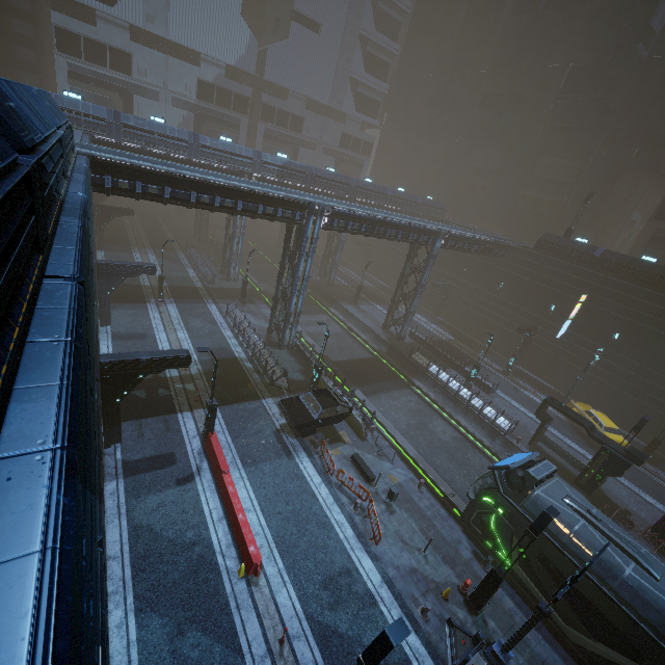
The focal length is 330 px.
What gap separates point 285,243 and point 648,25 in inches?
1894

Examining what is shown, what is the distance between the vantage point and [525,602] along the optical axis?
15312 millimetres

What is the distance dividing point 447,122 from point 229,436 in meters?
63.3

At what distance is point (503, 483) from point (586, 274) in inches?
1074

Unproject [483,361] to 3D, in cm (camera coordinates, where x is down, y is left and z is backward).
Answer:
(314, -1664, -3659)

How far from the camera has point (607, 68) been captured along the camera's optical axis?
1566 inches

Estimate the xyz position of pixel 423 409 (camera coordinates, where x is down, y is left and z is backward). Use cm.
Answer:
(634, -745, -2725)

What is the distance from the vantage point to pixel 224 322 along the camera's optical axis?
2964 cm

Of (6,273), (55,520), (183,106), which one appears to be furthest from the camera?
(183,106)

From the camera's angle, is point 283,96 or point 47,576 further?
point 283,96

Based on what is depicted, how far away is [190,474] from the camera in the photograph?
1569 cm

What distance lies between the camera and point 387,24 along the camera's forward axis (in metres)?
57.6

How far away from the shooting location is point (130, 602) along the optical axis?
11023mm

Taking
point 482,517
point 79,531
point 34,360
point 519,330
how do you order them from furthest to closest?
point 519,330
point 482,517
point 34,360
point 79,531

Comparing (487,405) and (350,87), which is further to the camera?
(350,87)

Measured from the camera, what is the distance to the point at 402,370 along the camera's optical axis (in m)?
30.8

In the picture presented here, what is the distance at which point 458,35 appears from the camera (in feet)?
192

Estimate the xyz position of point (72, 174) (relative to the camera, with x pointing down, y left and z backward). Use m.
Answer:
(-5.17, 8.49, -10.85)

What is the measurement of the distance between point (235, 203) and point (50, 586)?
2114cm

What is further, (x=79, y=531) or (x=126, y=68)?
(x=126, y=68)

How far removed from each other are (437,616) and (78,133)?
33.9 meters

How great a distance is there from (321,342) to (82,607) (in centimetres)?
3094

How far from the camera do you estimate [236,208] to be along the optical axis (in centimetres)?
2044
